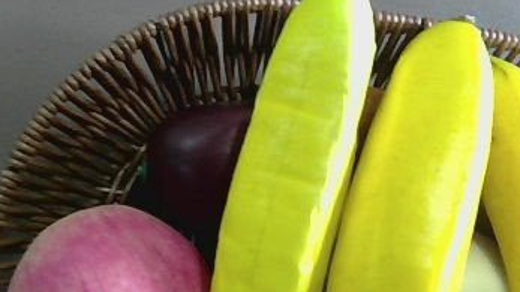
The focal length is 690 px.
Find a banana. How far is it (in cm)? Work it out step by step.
Location: (406, 223)
Endpoints: (336, 247), (460, 277)
Apparent span = √((460 - 336)² + (277 - 247)²) = 128 px
Physical span ≈ 3.9 cm
Depth = focal length × physical span / apparent span = 690 × 3.9 / 128 = 21.0 cm
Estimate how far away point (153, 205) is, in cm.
29.5
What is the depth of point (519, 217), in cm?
23.9
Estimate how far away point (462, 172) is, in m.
0.217
